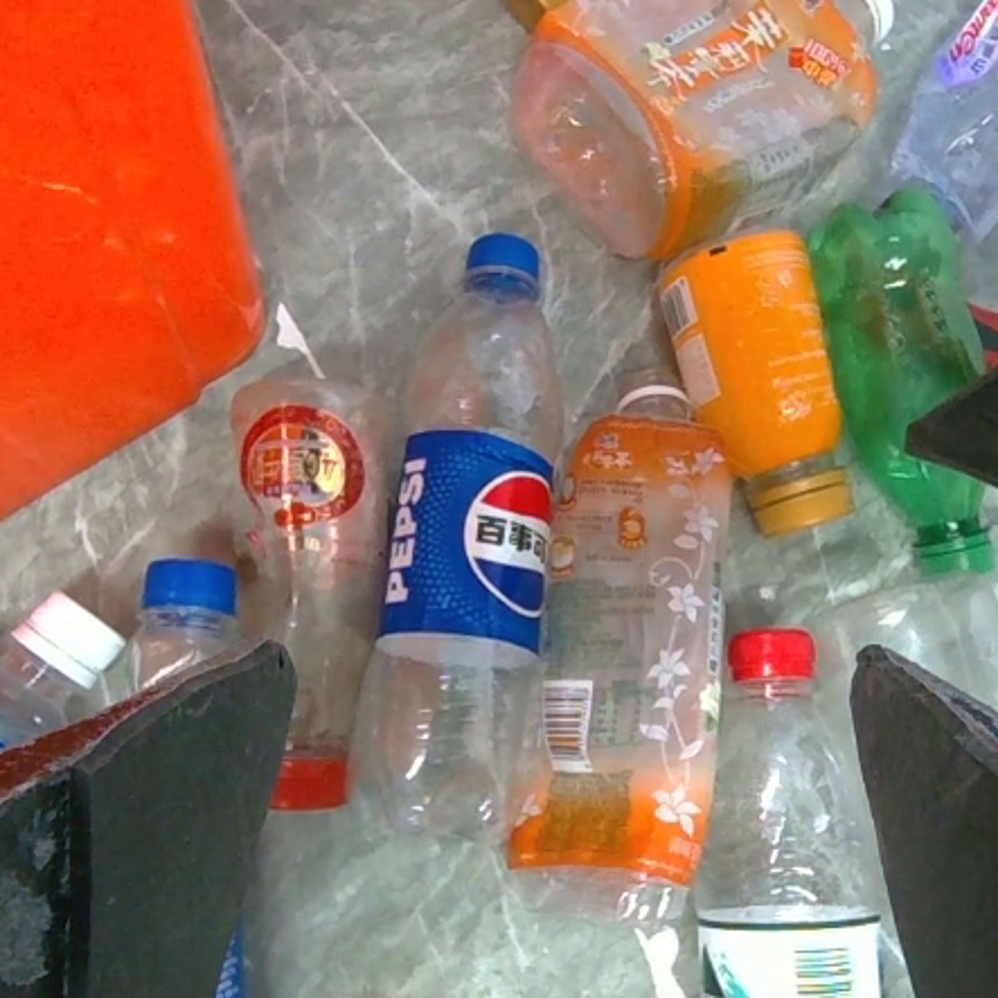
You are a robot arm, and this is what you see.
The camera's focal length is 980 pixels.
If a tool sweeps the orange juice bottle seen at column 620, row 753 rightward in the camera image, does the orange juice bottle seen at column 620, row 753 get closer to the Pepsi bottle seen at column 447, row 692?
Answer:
no
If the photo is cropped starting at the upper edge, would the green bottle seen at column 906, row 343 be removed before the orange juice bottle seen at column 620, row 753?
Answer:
yes
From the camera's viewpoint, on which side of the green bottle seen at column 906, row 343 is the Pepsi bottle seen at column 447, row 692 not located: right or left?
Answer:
right
